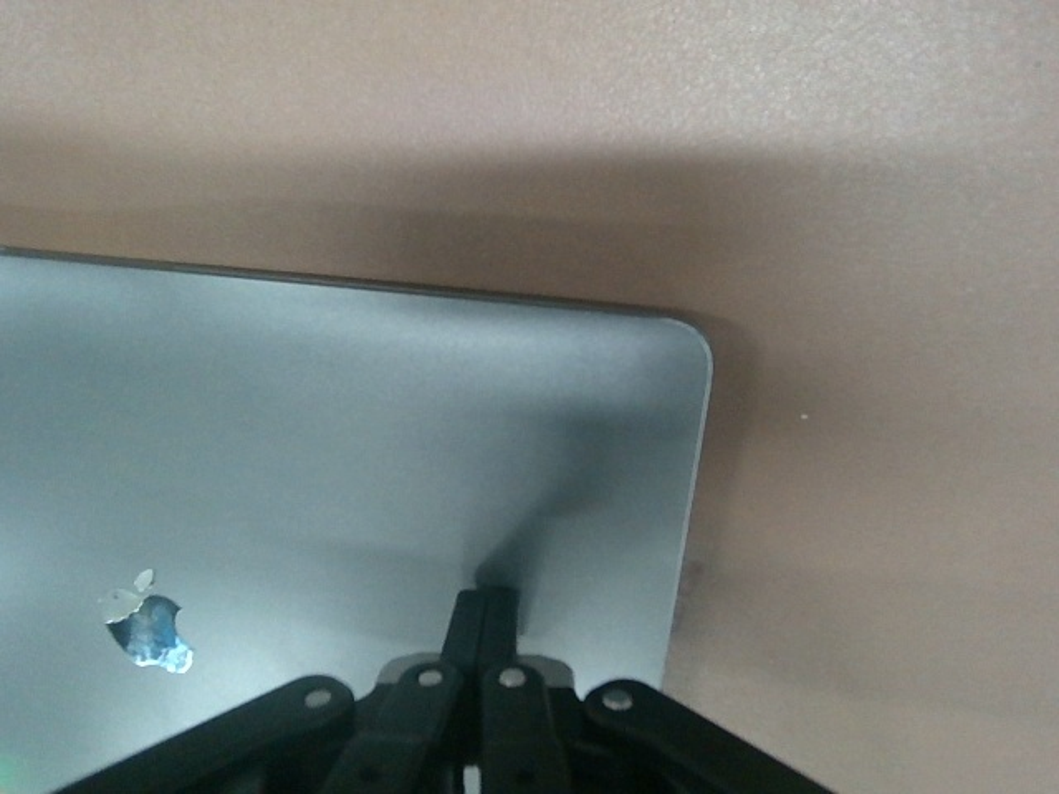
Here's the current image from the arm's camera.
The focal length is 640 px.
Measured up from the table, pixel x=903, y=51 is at 0 millimeters.
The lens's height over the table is 135 millimeters.
